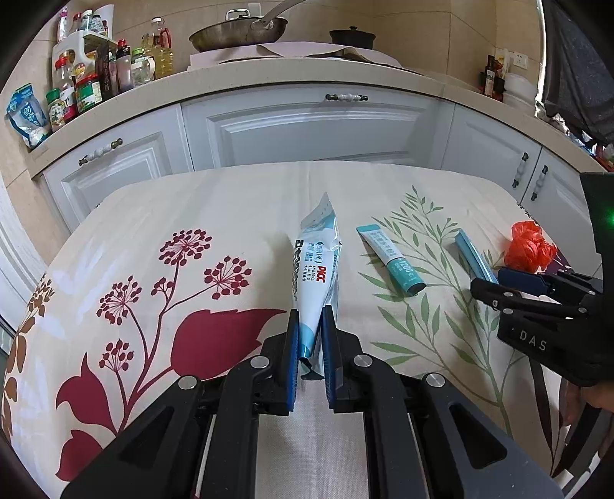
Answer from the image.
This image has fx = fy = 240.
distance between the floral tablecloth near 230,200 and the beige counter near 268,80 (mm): 331
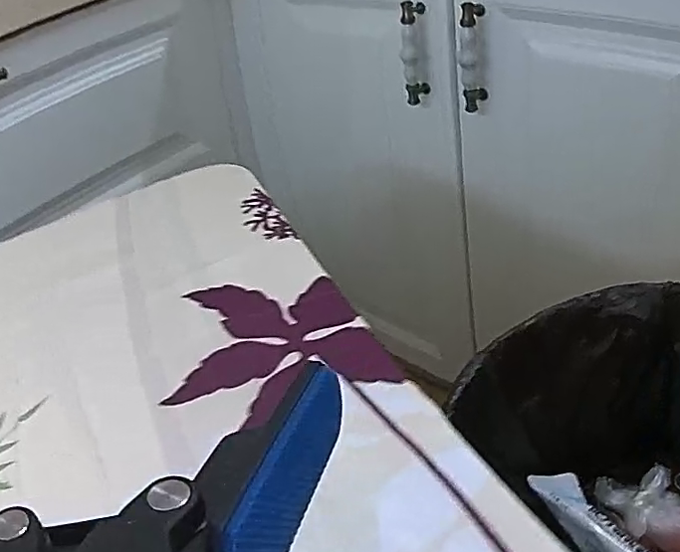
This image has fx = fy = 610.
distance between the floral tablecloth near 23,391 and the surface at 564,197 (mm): 536
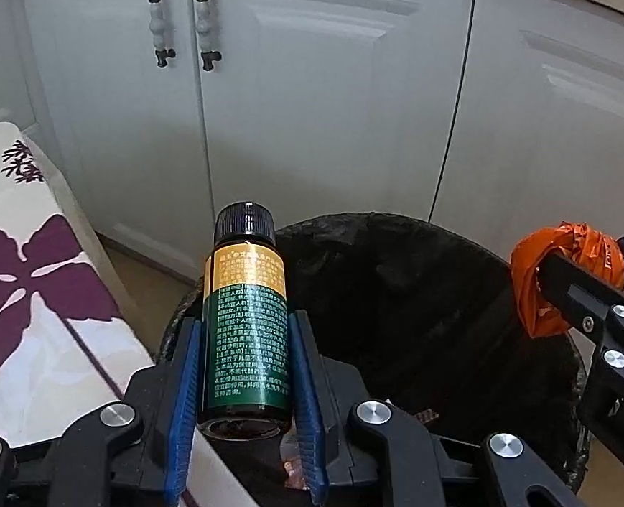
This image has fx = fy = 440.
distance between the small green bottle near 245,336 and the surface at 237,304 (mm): 9
